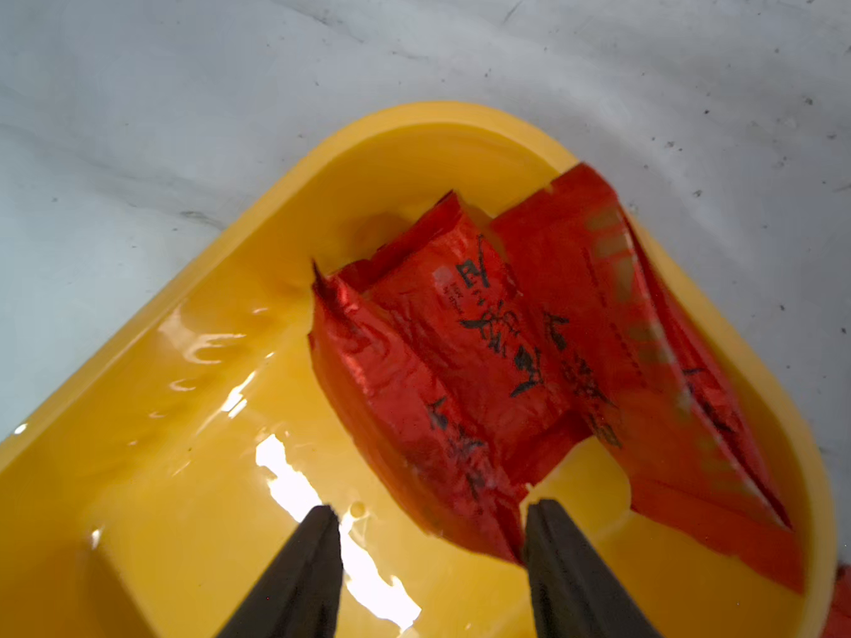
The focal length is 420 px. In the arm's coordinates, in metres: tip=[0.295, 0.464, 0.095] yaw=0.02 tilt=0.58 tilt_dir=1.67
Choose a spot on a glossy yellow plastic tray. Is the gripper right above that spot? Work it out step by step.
Glossy yellow plastic tray: pixel (95, 548)
Going straight down, the gripper lands at: (436, 501)
Offset right in the image: about -0.137 m
Offset up in the image: about -0.040 m
Image right, in the arm's axes = (cos(yaw), sin(yaw)) = (cos(0.02), sin(0.02)) = (1.000, 0.020)
Image up, in the arm's axes = (-sin(yaw), cos(yaw)) = (-0.020, 1.000)
Move = offset right * image right + offset up * image up = -0.137 * (1.000, 0.020) + (-0.040) * (-0.020, 1.000) = (-0.136, -0.043) m
New position = tip + move = (0.295, 0.464) + (-0.136, -0.043) = (0.159, 0.421) m
Distance to move = sqrt((-0.136)^2 + (-0.043)^2) = 0.143 m
Lined up (within 0.02 m)? 0.143 >= 0.02, so no
